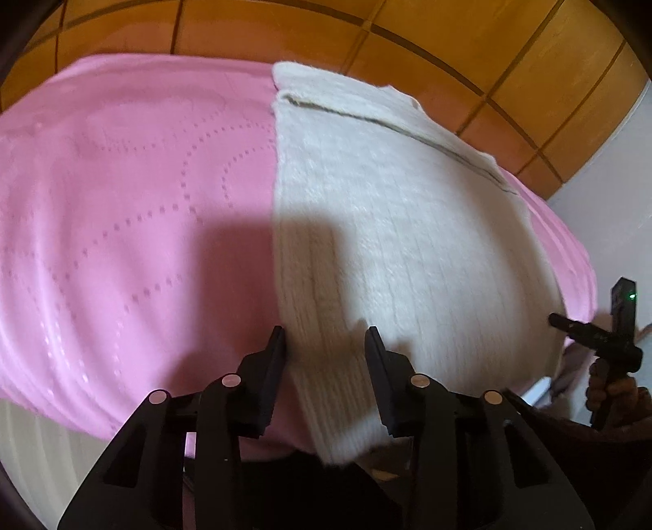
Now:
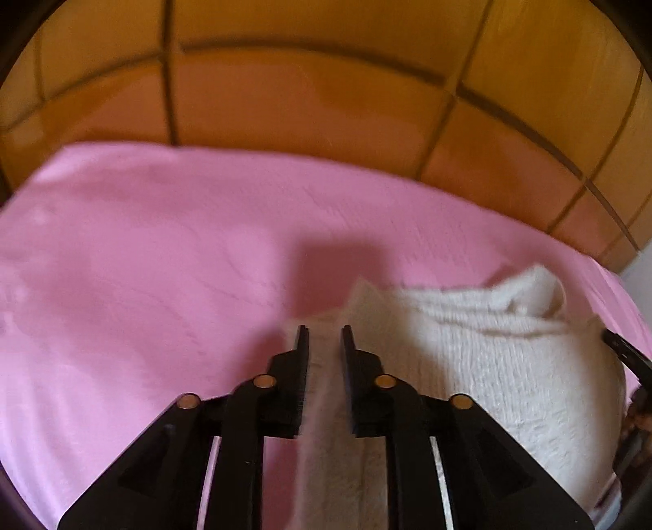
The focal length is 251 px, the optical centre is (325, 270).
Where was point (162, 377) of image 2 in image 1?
[199, 102]
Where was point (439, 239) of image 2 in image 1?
hidden
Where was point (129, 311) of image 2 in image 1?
[174, 90]
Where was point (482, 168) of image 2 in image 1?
[389, 77]
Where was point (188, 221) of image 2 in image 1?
[204, 73]
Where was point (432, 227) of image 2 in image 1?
hidden
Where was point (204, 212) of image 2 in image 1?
[212, 72]
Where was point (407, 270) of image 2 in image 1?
hidden
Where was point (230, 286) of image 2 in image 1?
[236, 86]
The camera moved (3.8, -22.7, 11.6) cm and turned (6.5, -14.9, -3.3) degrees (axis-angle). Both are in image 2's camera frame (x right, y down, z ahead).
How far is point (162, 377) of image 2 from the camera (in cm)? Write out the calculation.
Match in image 1: (199, 102)
Lens distortion: too large to triangulate
Depth ≈ 12.4 cm
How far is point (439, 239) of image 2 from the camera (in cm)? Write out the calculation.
Match in image 1: hidden, so can't triangulate
Depth ≈ 27.5 cm
